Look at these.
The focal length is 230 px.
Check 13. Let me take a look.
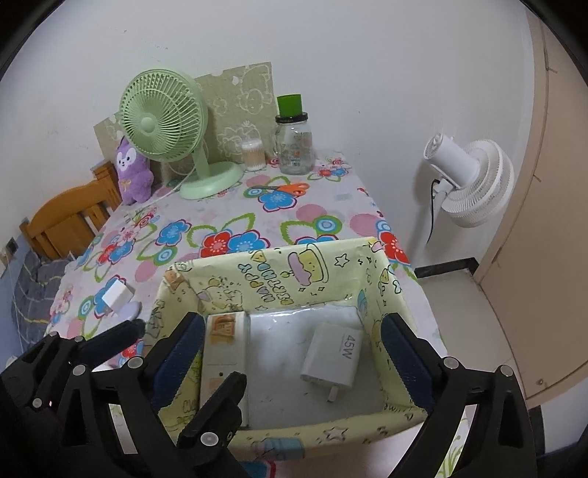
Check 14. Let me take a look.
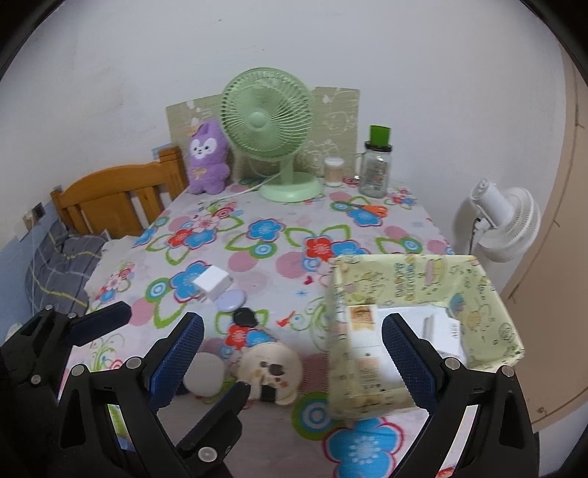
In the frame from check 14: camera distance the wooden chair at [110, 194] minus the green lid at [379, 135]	23.1 centimetres
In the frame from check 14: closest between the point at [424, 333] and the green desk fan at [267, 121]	the point at [424, 333]
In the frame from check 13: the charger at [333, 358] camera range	17.6 centimetres
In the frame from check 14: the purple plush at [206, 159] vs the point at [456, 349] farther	the purple plush at [206, 159]
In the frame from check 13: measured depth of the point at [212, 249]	35.0 centimetres
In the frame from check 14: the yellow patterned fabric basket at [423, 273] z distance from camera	23.9 centimetres
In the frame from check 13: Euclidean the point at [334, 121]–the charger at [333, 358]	58.4 centimetres
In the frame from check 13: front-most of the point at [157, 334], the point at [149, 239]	the point at [157, 334]
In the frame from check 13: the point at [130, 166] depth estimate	47.4 centimetres
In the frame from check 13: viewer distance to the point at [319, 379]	16.7 centimetres
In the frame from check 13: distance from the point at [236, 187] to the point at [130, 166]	32.8 centimetres
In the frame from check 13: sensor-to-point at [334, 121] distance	54.2 centimetres
